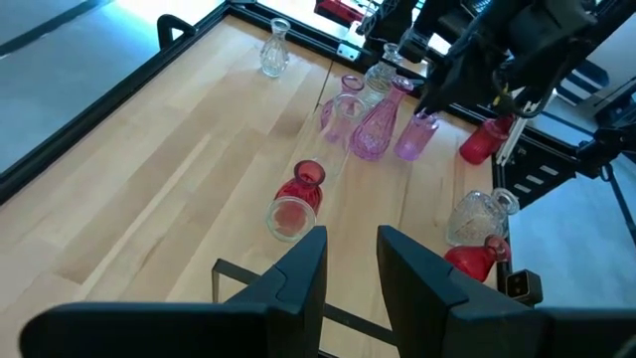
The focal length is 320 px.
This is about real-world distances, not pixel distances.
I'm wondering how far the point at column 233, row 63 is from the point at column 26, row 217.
~45.0 cm.

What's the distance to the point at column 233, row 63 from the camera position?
~68.5 cm.

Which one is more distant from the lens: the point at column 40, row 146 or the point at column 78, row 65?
The point at column 78, row 65.

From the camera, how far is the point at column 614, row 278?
~178.0 cm.

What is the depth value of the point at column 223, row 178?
~51.7 cm.

